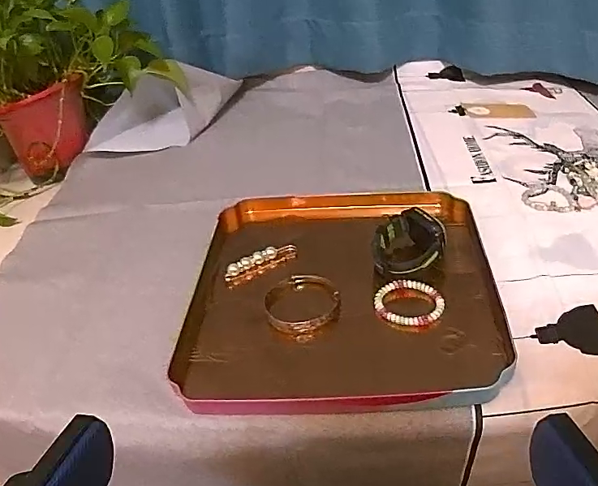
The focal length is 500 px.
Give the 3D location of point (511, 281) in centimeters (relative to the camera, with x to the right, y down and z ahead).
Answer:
(18.4, 3.2, 40.7)

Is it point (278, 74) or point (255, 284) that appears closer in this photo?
point (255, 284)

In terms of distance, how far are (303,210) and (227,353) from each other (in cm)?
19.7

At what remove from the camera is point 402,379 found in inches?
13.44

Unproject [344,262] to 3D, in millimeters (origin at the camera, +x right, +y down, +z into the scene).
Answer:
(42, 18, 458)

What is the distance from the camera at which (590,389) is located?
0.998 feet

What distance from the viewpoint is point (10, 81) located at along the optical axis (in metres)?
0.607

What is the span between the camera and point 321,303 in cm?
41.8

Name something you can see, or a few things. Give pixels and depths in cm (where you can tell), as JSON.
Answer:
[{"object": "plain grey tablecloth", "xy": [98, 281], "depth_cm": 48.2}, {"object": "black-and-green watch band", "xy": [408, 243]}]

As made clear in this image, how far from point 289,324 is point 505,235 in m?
0.229

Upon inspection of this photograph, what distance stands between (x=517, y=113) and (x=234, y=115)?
1.457ft

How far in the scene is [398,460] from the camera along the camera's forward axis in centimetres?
32.9

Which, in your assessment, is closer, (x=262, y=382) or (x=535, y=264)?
(x=262, y=382)

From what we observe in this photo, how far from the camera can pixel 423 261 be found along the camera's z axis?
0.415 metres

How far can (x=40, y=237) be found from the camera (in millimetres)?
577

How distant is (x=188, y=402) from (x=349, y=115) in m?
0.521

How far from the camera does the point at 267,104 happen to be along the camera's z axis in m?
0.817

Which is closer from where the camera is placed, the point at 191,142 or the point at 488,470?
the point at 488,470
